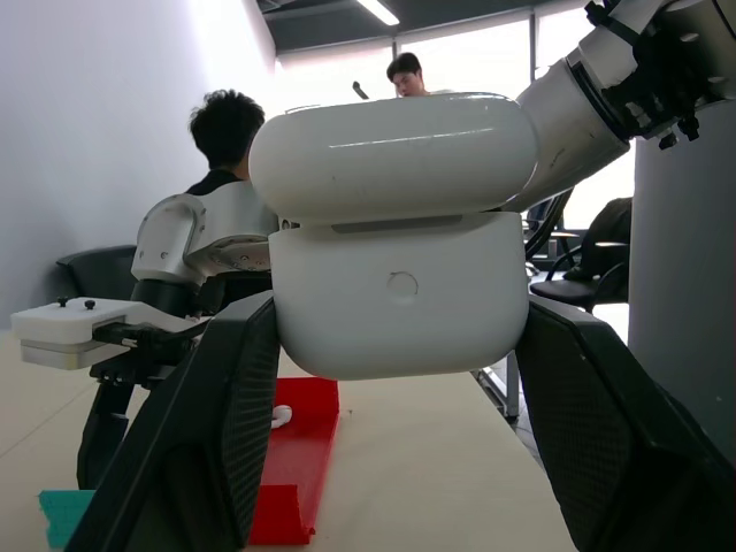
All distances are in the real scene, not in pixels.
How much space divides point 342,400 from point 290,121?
417 millimetres

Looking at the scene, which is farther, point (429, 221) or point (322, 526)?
point (322, 526)

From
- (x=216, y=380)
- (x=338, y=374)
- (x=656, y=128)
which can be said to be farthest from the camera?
(x=656, y=128)

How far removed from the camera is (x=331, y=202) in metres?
0.078

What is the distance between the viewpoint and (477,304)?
0.281 ft

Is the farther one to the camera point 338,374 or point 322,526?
point 322,526

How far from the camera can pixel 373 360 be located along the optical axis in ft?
0.290

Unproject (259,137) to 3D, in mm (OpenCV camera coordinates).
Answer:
(-19, -25, 80)

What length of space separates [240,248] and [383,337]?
0.795 feet

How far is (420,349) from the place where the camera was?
87 mm

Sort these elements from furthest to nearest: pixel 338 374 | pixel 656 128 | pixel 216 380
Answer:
1. pixel 656 128
2. pixel 338 374
3. pixel 216 380

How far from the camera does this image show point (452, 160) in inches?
2.92

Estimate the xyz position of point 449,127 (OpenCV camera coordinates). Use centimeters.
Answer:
(1.3, -2.5, 7.4)

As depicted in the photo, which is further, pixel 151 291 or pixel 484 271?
pixel 151 291

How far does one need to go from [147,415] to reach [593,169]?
0.940 feet

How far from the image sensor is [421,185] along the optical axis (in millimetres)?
76

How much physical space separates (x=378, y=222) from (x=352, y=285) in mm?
13

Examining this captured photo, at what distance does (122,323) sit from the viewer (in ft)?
0.831

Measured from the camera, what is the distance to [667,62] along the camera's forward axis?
0.229 meters

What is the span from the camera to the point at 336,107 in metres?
0.078

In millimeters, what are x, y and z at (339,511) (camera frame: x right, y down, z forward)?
(-18, 156, 304)

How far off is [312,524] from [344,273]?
25.1cm
